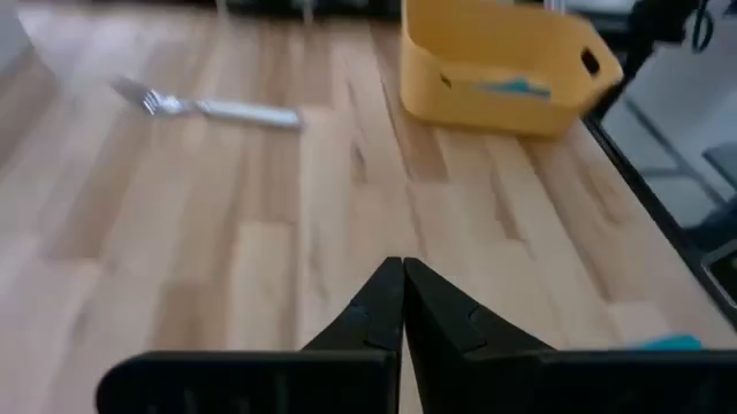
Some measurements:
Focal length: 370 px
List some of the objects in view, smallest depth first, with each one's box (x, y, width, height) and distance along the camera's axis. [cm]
silver fork: [111, 77, 191, 52]; 35.1 cm
teal object: [479, 77, 71, 22]; 43.8 cm
yellow plastic bin: [401, 0, 221, 137]; 45.3 cm

